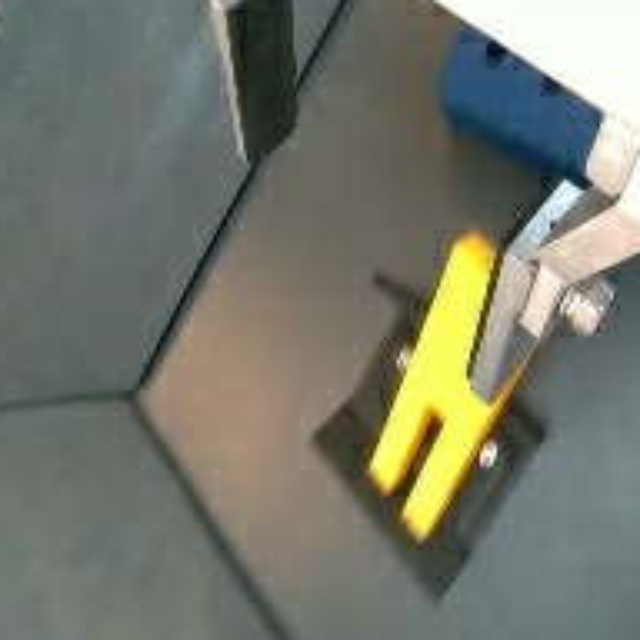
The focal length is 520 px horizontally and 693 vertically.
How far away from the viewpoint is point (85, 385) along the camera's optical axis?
0.485 metres

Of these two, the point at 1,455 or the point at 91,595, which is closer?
the point at 91,595

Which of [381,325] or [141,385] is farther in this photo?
[141,385]

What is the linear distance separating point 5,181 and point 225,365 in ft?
0.679

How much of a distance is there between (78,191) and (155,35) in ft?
0.378

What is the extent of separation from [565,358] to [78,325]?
398mm

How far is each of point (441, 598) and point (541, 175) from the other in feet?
0.717

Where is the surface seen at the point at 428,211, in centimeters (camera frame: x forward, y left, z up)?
(38.2, -8.0, 6.0)

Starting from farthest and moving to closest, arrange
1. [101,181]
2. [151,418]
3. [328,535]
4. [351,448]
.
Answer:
[151,418]
[101,181]
[328,535]
[351,448]

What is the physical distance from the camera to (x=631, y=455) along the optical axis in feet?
1.020

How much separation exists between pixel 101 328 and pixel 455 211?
1.033ft

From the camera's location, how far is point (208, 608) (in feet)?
1.348

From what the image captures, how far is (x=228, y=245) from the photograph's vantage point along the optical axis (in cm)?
46.3

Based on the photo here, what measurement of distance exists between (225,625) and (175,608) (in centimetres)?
4.1

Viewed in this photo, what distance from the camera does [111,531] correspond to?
43.4 centimetres

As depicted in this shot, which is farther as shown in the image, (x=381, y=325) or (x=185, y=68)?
(x=185, y=68)

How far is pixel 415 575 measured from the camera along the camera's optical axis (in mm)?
331

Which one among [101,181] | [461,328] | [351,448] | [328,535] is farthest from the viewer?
[101,181]

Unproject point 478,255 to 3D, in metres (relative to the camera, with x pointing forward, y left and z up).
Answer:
(0.260, -0.080, 0.025)

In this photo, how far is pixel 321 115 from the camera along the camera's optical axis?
1.409 ft

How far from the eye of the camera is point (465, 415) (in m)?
0.285

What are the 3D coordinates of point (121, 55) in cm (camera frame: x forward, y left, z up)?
(41.3, 15.4, 15.5)

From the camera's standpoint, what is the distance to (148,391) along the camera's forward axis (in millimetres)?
493
